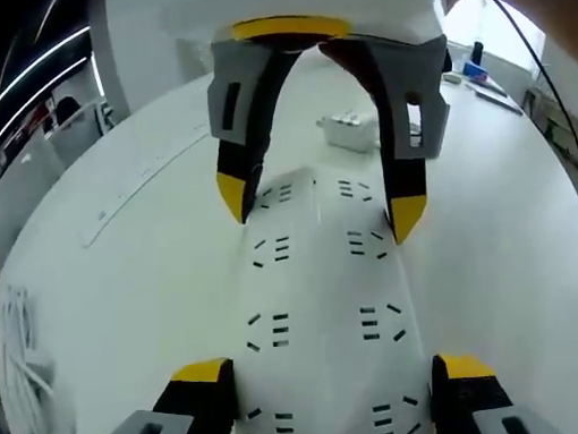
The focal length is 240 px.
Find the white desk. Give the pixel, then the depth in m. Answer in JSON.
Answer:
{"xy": [125, 284], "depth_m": 0.167}

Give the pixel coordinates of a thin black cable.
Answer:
(561, 105)

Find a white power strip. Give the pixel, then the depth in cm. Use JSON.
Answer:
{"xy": [323, 306], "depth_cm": 10.2}

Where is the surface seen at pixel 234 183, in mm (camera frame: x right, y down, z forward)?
(-34, -21, 143)

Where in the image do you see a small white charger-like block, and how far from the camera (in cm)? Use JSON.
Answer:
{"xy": [350, 129], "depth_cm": 22.8}

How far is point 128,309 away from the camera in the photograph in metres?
0.150

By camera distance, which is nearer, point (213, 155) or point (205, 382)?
point (205, 382)

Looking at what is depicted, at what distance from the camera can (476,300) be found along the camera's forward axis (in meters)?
0.115

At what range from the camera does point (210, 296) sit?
0.492ft

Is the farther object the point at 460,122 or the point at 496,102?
the point at 496,102

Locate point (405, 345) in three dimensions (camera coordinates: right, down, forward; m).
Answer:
(0.049, 0.055, 0.084)

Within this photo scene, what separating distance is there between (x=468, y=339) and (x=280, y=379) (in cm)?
11.3

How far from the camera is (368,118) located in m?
0.229

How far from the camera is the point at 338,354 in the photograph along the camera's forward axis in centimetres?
8.5

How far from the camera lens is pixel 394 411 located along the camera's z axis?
0.206 ft

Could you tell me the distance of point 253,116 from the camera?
0.115 m

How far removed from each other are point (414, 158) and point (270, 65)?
82mm

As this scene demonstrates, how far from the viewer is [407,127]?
3.79 inches

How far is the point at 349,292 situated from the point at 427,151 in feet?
0.261

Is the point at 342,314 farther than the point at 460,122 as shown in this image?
No

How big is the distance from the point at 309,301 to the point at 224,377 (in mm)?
52
